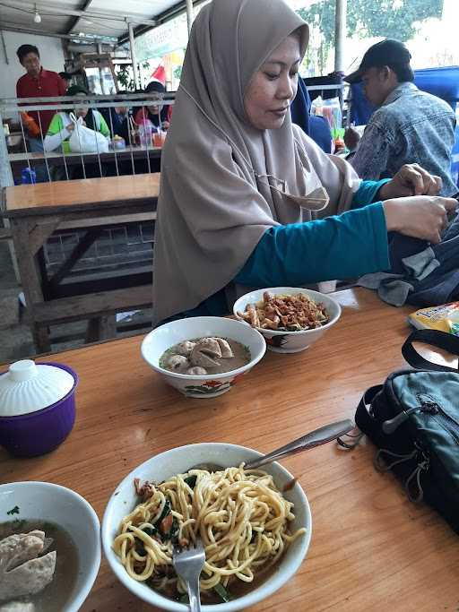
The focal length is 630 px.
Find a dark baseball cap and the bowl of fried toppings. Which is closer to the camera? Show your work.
Dark baseball cap: at (381, 58), depth: about 192.9 cm
Bowl of fried toppings: at (288, 316), depth: about 90.8 cm
Depths: 90.8 < 192.9
Closer to the camera: bowl of fried toppings
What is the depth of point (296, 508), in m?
0.620
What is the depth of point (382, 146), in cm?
174.9
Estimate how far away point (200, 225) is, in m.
1.000
